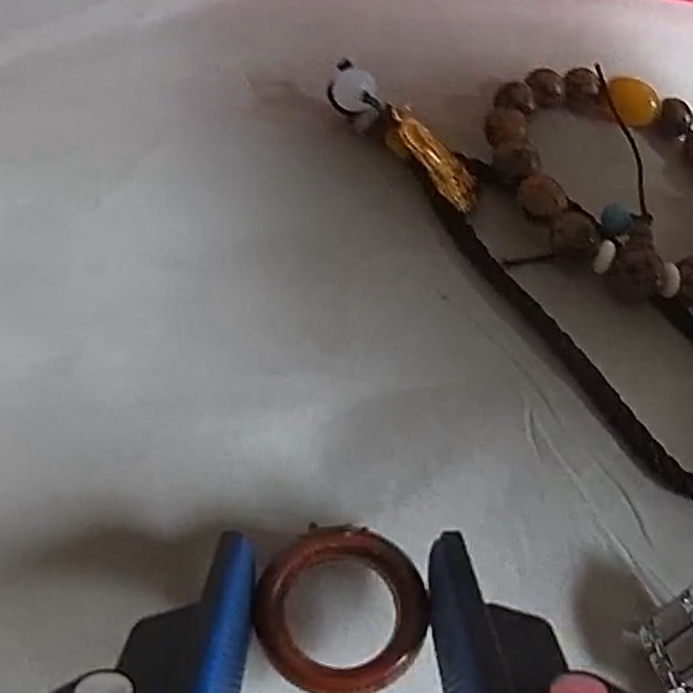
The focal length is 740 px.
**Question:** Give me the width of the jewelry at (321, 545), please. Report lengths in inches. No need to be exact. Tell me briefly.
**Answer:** 1 inch or so.

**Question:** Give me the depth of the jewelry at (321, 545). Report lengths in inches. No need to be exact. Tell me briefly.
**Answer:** 5 inches, roughly.

